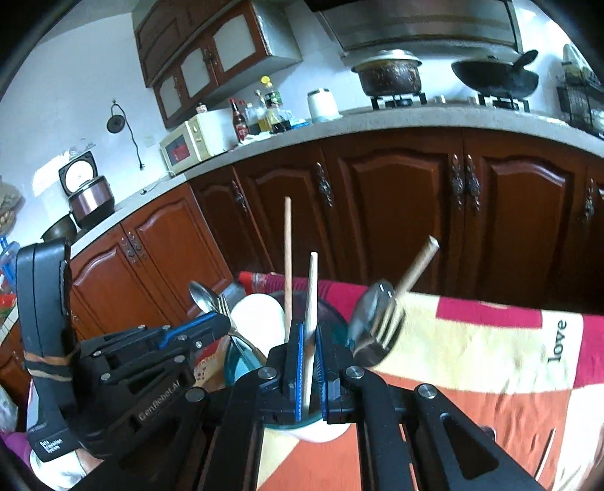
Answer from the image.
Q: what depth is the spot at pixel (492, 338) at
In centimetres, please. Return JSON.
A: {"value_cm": 20.7}
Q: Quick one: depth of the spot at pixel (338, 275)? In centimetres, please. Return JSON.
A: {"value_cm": 91.2}
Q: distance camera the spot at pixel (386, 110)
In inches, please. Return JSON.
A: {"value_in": 17.8}
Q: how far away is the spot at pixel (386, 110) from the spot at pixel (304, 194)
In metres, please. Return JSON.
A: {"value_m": 0.395}
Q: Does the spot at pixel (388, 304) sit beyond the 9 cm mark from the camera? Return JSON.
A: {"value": true}
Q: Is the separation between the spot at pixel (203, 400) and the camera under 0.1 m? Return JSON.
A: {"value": true}
